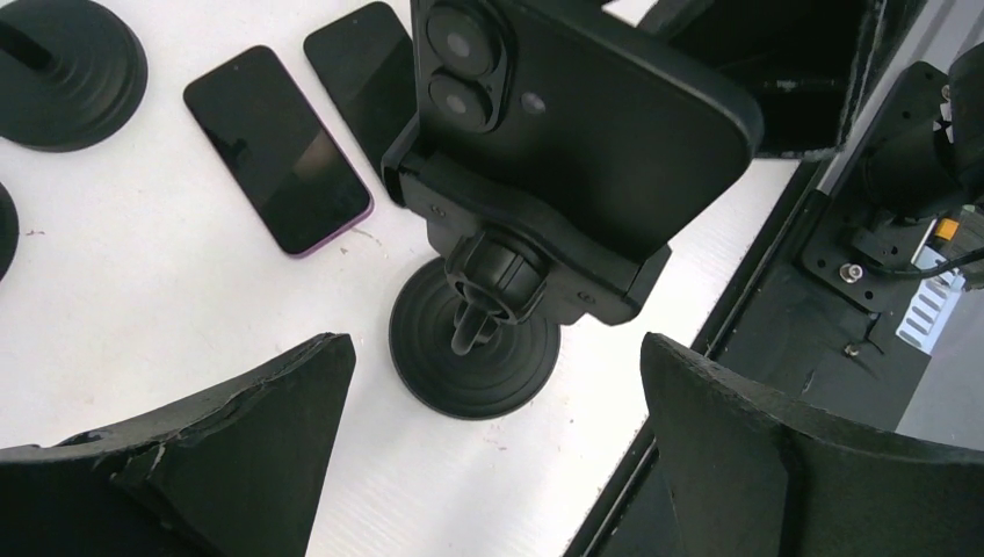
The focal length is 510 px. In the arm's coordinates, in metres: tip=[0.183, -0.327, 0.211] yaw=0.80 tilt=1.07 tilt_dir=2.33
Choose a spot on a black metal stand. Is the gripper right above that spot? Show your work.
Black metal stand: pixel (472, 385)
Spot straight below the gripper: (479, 365)
Gap right in the picture ≈ -0.004 m
Gap up in the picture ≈ -0.013 m
Picture right, in the arm's axes = (cos(yaw), sin(yaw)) = (cos(0.80), sin(0.80)) = (0.697, 0.717)
Picture up, in the arm's axes = (-sin(yaw), cos(yaw)) = (-0.717, 0.697)
Move = gap right × picture right + gap up × picture up = -0.004 × (0.697, 0.717) + (-0.013) × (-0.717, 0.697) = (0.007, -0.012) m
Goal = tip + move = (0.183, -0.327) + (0.007, -0.012) = (0.190, -0.339) m
Length of the move = √(0.007² + (-0.012)²) = 0.014 m
Lined up (within 0.02 m)? 0.014 < 0.02, so yes
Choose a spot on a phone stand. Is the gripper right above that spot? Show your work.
Phone stand: pixel (73, 60)
Spot straight below the gripper: (479, 365)
Gap right in the picture ≈ -0.276 m
Gap up in the picture ≈ 0.203 m
Picture right, in the arm's axes = (cos(yaw), sin(yaw)) = (cos(0.80), sin(0.80)) = (0.697, 0.717)
Picture up, in the arm's axes = (-sin(yaw), cos(yaw)) = (-0.717, 0.697)
Move = gap right × picture right + gap up × picture up = -0.276 × (0.697, 0.717) + 0.203 × (-0.717, 0.697) = (-0.338, -0.056) m
Goal = tip + move = (0.183, -0.327) + (-0.338, -0.056) = (-0.155, -0.383) m
Length of the move = √((-0.338)² + (-0.056)²) = 0.343 m
Lined up (within 0.02 m)? 0.343 ≥ 0.02, so no
